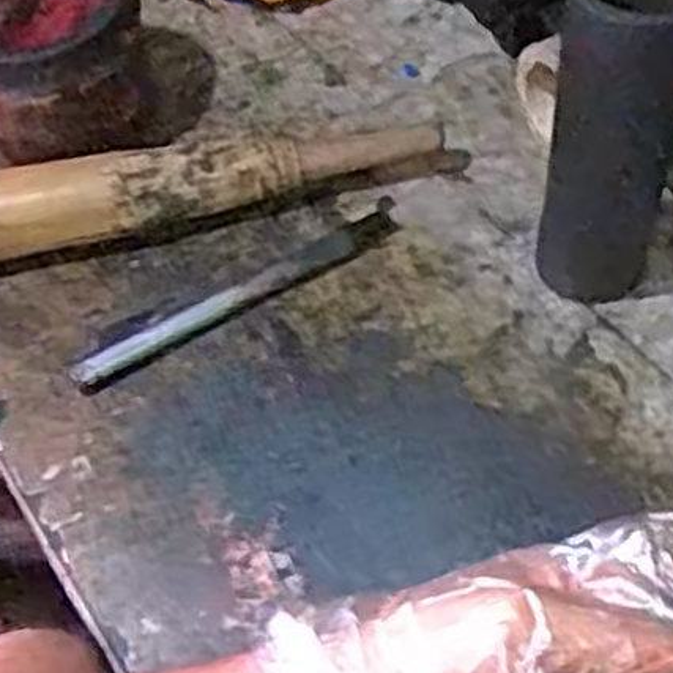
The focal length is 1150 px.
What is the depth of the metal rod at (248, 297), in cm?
60.5
